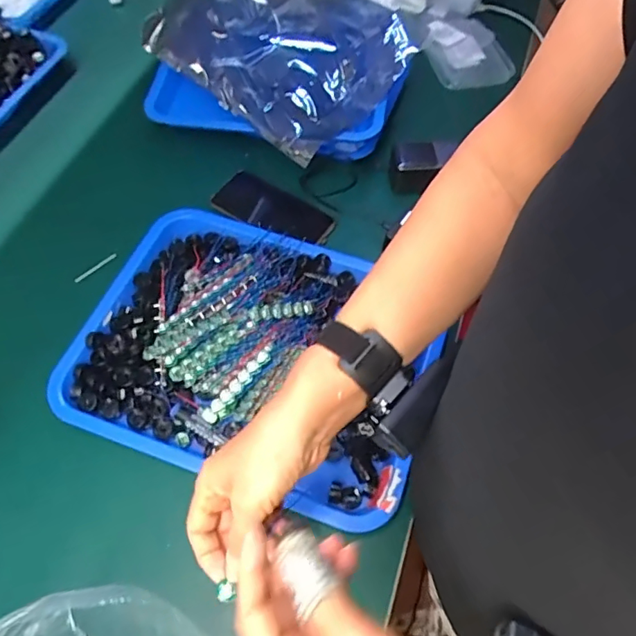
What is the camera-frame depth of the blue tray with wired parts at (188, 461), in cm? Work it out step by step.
Edge pixels: (57, 361), (403, 493)
Real size across the line of sight ≈ 40.6 cm
Size in pixels = √((403 − 57)² + (493 − 361)²) = 370 px
Focal length ≈ 520 px
Distance from the camera = focal length × real size / size in pixels = 520 × 40.6 / 370 = 57.1 cm
